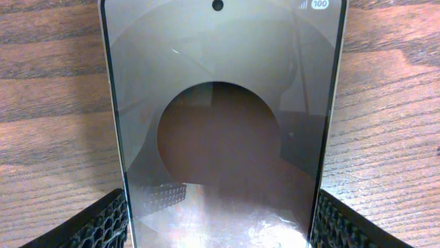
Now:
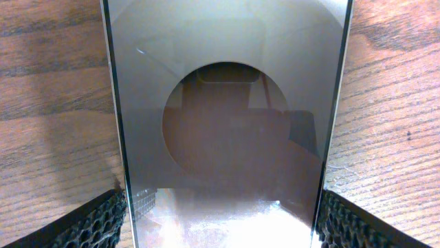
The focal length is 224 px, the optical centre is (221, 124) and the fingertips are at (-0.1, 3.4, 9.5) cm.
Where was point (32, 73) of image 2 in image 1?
[80, 74]
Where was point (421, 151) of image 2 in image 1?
out of view
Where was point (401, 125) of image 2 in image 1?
[432, 140]
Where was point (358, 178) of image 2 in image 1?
[383, 190]
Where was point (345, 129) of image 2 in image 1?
[374, 141]
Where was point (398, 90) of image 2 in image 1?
[431, 105]
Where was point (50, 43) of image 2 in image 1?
[99, 46]
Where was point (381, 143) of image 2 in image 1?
[409, 157]
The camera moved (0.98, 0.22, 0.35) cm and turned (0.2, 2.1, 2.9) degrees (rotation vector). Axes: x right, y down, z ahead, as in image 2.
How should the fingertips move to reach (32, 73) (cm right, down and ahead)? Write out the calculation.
In image 1: (80, 74)
Lens distortion: small
Corrected for the turn = (80, 74) rotated by (-0.2, -2.1, -2.9) degrees = (66, 81)
Parallax in x = 66 - 32 = 34 px
Pixels from centre = 66 - 221 = -155 px
Depth = (focal length × move right - pixels from centre × move ahead) / parallax = (224 × 0.98 - (-155) × 0.35) / 34 = (219.52 - (-54.25)) / 34 = 273.77 / 34 = 8.1 cm
Right of the camera = (x - centre x) × depth / focal length = (32 - 221) × 8.1 / 224 = -6.8 cm
Down from the camera = (y - centre y) × depth / focal length = (73 - 124) × 8.1 / 224 = -1.8 cm
From the fingertips = (right, down, depth) - fingertips = (-6.8, -1.8, 8.1) - (-0.1, 3.4, 9.5) = (-6.7, -5.2, -1.4) cm
Between the fingers? no
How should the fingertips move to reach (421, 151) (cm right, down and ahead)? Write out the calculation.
In image 1: out of view, so can't triangulate
Depth ≈ 9.8 cm
Right of the camera = (x - centre x) × depth / focal length = (421 - 221) × 9.8 / 224 = 8.8 cm
Down from the camera = (y - centre y) × depth / focal length = (151 - 124) × 9.8 / 224 = 1.2 cm
From the fingertips = (right, down, depth) - fingertips = (8.8, 1.2, 9.8) - (-0.1, 3.4, 9.5) = (8.9, -2.2, 0.3) cm
Between the fingers? no
